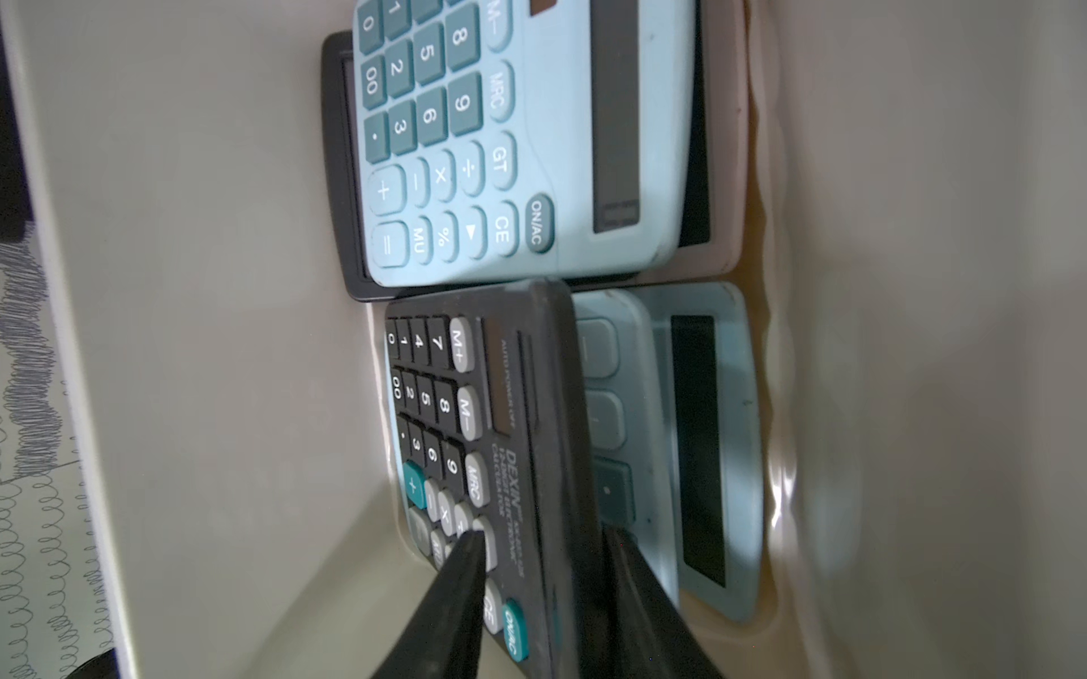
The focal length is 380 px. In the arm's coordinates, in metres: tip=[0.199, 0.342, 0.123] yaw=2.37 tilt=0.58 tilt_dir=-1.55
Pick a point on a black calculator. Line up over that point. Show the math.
Black calculator: at (484, 364)
Spot straight below the gripper: (540, 548)
Gap right in the picture ≈ -0.019 m
Gap up in the picture ≈ 0.042 m
Picture right, in the arm's axes = (cos(yaw), sin(yaw)) = (cos(2.37), sin(2.37)) = (-0.717, 0.697)
Picture up, in the arm's axes = (-sin(yaw), cos(yaw)) = (-0.697, -0.717)
Move = gap right * picture right + gap up * picture up = -0.019 * (-0.717, 0.697) + 0.042 * (-0.697, -0.717) = (-0.016, -0.043) m
Goal = tip + move = (0.199, 0.342) + (-0.016, -0.043) = (0.183, 0.299) m
Distance to move = sqrt((-0.016)^2 + (-0.043)^2) = 0.046 m
Lined up before moving (within 0.02 m)? 0.046 >= 0.02, so no
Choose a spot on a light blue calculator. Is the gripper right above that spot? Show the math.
Light blue calculator: at (522, 104)
Spot straight below the gripper: (540, 548)
Gap right in the picture ≈ -0.023 m
Gap up in the picture ≈ 0.118 m
Picture right, in the arm's axes = (cos(yaw), sin(yaw)) = (cos(2.37), sin(2.37)) = (-0.717, 0.697)
Picture up, in the arm's axes = (-sin(yaw), cos(yaw)) = (-0.697, -0.717)
Move = gap right * picture right + gap up * picture up = -0.023 * (-0.717, 0.697) + 0.118 * (-0.697, -0.717) = (-0.066, -0.101) m
Goal = tip + move = (0.199, 0.342) + (-0.066, -0.101) = (0.133, 0.241) m
Distance to move = sqrt((-0.066)^2 + (-0.101)^2) = 0.121 m
Lined up (within 0.02 m)? 0.121 >= 0.02, so no
